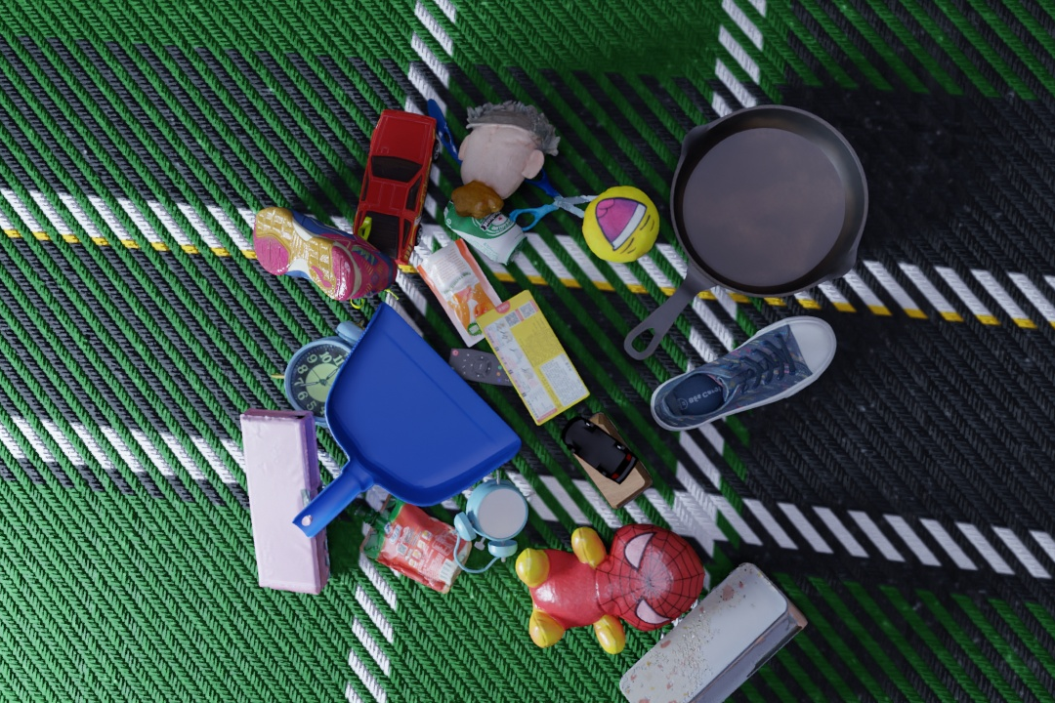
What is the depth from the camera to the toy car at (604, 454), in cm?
103.0
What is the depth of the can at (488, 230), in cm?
110.5
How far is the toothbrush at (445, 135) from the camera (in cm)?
113.0
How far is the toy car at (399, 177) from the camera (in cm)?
111.7
